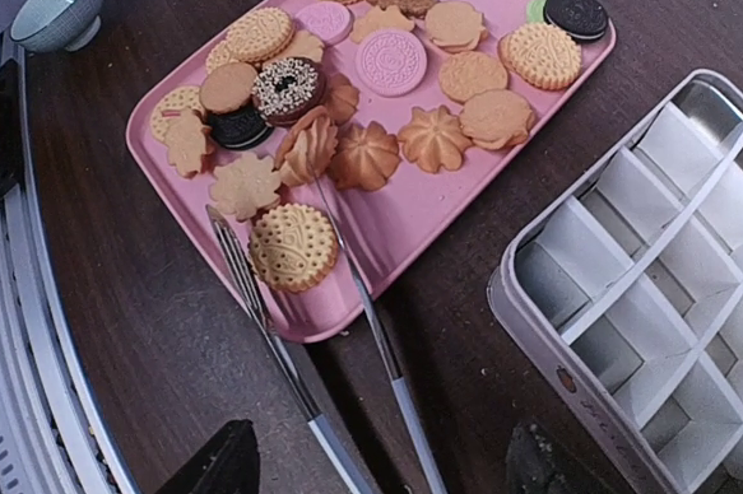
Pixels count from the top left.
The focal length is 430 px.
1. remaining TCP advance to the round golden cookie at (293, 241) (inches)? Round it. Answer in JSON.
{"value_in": 5}
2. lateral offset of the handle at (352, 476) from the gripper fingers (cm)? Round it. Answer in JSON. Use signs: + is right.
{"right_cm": -1}
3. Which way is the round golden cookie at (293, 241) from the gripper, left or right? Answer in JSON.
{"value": "left"}
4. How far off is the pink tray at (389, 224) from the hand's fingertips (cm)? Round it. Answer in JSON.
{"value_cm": 14}
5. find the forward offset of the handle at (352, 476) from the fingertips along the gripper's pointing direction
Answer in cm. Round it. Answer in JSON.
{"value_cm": 4}
